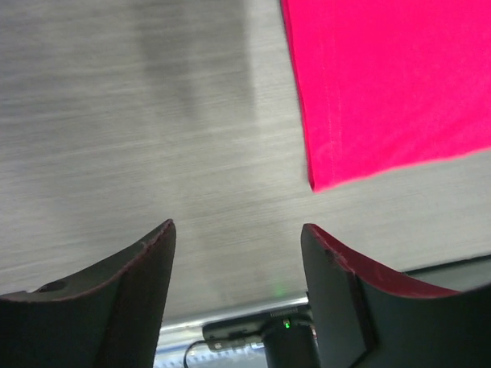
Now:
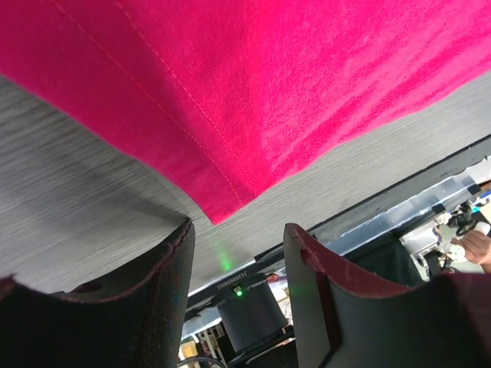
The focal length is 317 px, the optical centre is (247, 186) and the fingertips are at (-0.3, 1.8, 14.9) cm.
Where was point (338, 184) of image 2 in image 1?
[392, 224]
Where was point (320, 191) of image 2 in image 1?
[377, 223]
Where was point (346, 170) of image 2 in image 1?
[399, 209]
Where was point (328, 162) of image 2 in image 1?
[387, 190]
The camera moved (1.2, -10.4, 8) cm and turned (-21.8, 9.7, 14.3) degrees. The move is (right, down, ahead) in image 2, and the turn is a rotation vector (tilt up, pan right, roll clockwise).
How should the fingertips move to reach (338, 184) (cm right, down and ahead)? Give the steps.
Same point in image 1: (392, 224)
Lens distortion: small
Without the rotation = (392, 224) rotated by (21.8, -9.7, -14.3) degrees = (326, 73)
Shift in y = 73 - 184 = -111 px
Pixels from centre = 73 - 186 = -113 px
Depth = (focal length · move down - pixels from centre · move ahead) / shift = (317 · (-10.4) - (-113) · 8) / (-111) = (-3296.8 - (-904)) / (-111) = -2392.8 / (-111) = 21.6 cm
Right of the camera = (x - centre x) · depth / focal length = (338 - 247) · 21.6 / 317 = 6.2 cm
Down from the camera = (y - centre y) · depth / focal length = (184 - 186) · 21.6 / 317 = -0.1 cm
From the fingertips = (right, down, depth) - fingertips = (6.2, -0.1, 21.6) - (-0.3, 1.8, 14.9) = (6.5, -1.9, 6.7) cm
Between the fingers? no
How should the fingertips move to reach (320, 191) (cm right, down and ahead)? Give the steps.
Same point in image 1: (377, 223)
Lens distortion: small
Without the rotation = (377, 223) rotated by (21.8, -9.7, -14.3) degrees = (312, 75)
Shift in y = 75 - 191 = -116 px
Pixels from centre = 75 - 186 = -111 px
Depth = (focal length · move down - pixels from centre · move ahead) / shift = (317 · (-10.4) - (-111) · 8) / (-116) = (-3296.8 - (-888)) / (-116) = -2408.8 / (-116) = 20.8 cm
Right of the camera = (x - centre x) · depth / focal length = (320 - 247) · 20.8 / 317 = 4.8 cm
Down from the camera = (y - centre y) · depth / focal length = (191 - 186) · 20.8 / 317 = 0.3 cm
From the fingertips = (right, down, depth) - fingertips = (4.8, 0.3, 20.8) - (-0.3, 1.8, 14.9) = (5.1, -1.5, 5.9) cm
Between the fingers? no
